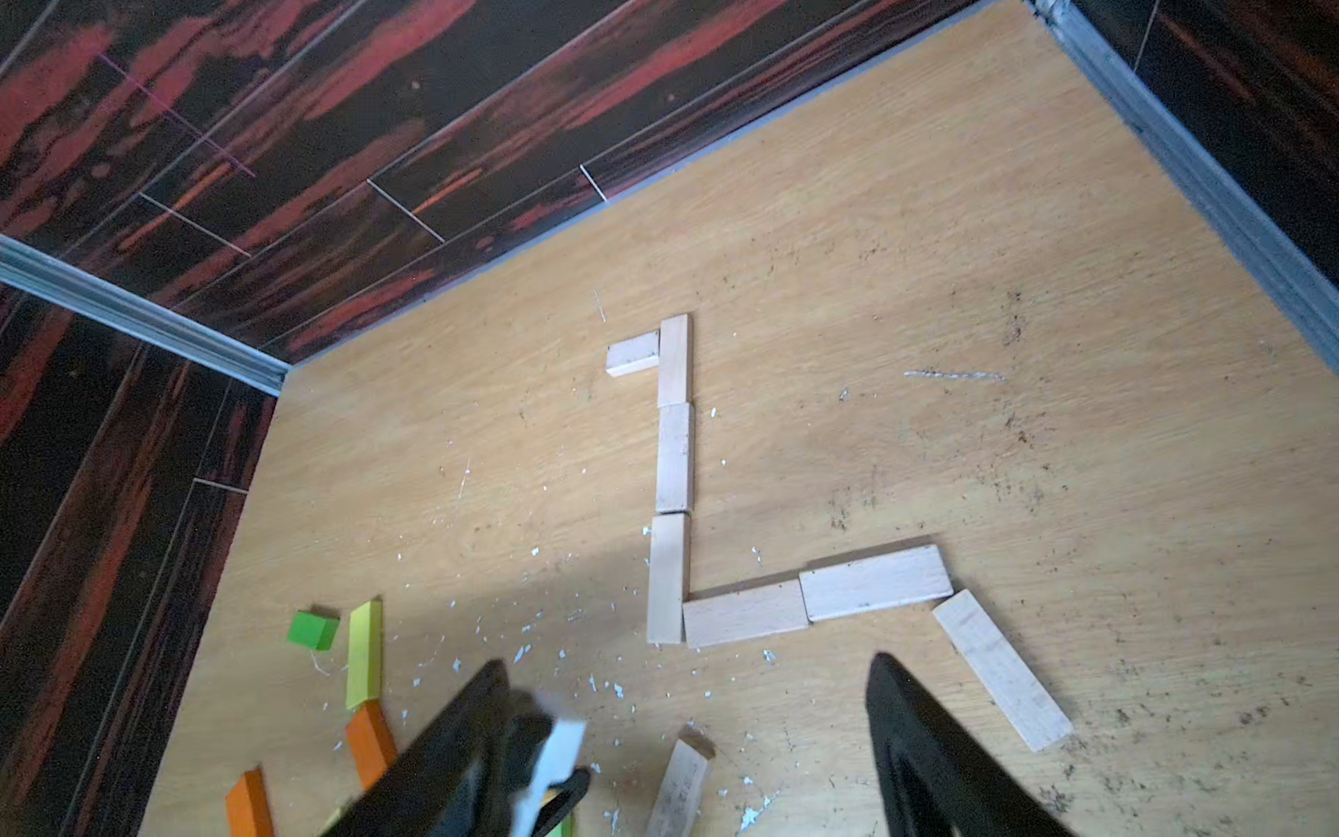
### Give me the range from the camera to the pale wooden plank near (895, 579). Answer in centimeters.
29.6 centimeters

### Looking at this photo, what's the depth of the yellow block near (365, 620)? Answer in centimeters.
48.6 centimeters

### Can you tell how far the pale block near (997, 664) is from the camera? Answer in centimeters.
26.2 centimeters

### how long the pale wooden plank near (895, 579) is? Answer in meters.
0.087 meters

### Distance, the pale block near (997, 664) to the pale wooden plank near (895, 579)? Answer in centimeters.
6.3 centimeters

